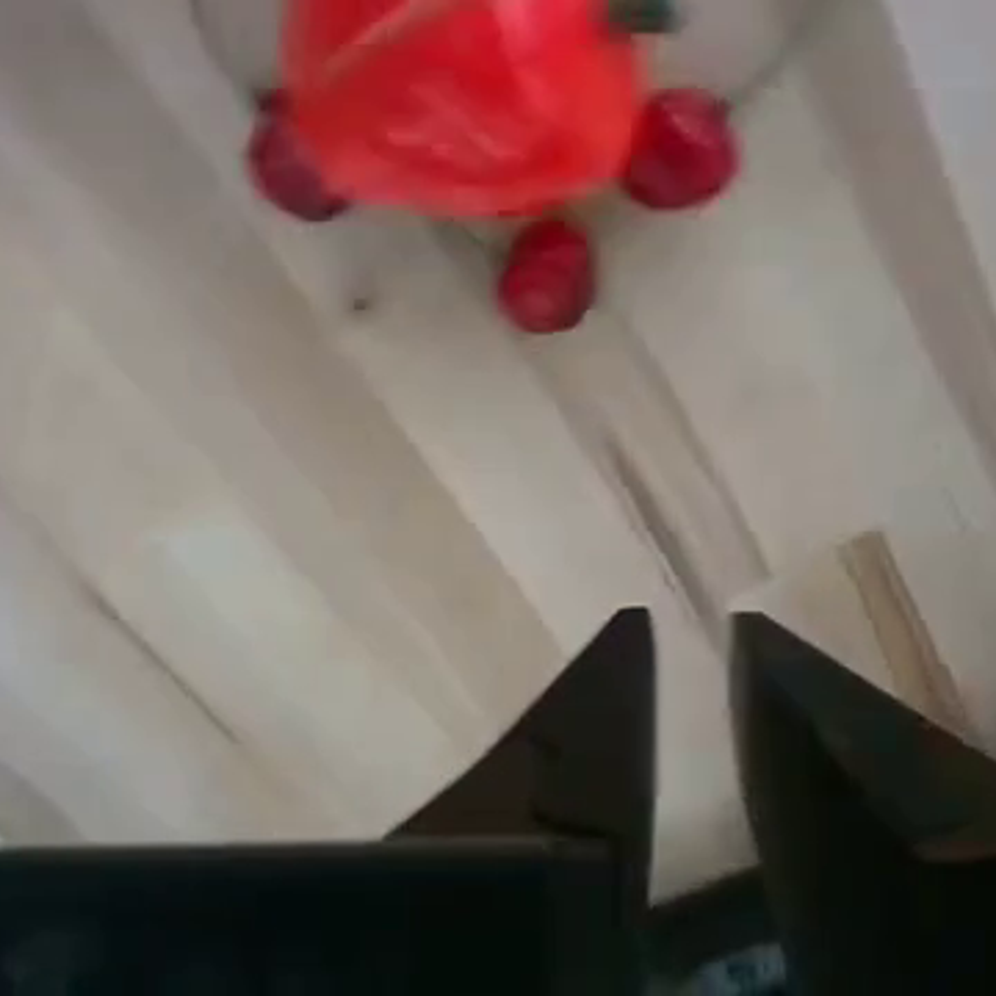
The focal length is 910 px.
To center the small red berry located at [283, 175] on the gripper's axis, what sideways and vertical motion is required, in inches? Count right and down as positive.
(-3.0, -2.1)
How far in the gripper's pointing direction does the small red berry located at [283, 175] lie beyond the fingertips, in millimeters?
83
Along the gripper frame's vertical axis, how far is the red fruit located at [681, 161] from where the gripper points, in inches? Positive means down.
-2.1
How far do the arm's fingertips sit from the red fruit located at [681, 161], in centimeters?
10.0
